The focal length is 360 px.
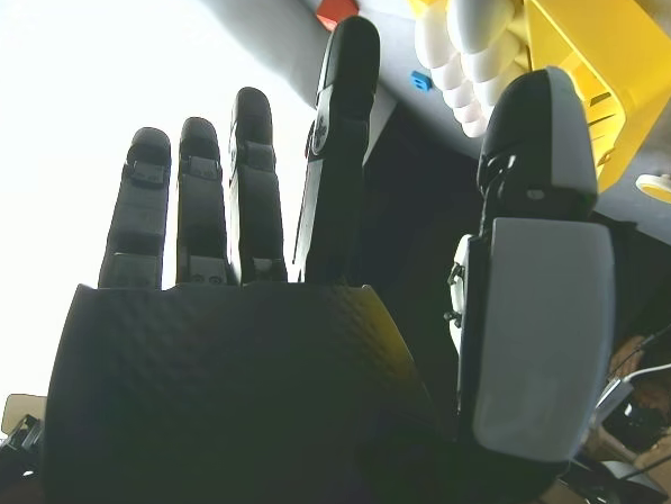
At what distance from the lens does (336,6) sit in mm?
415

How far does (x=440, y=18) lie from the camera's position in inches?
11.05

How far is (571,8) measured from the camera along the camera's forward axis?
0.662ft

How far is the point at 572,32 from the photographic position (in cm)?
20.0

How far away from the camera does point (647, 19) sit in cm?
20.0

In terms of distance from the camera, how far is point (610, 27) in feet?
0.66
